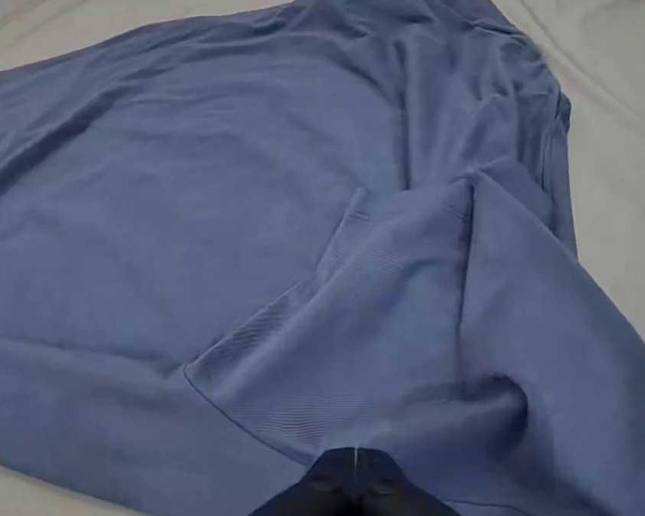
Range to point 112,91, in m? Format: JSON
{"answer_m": 0.380}

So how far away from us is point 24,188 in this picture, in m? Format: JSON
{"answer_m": 0.321}

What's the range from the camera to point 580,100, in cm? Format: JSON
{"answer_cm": 28.7}

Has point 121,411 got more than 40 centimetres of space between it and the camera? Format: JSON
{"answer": false}

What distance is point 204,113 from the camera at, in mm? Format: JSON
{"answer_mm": 331}

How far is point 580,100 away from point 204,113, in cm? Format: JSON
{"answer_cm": 29.7}

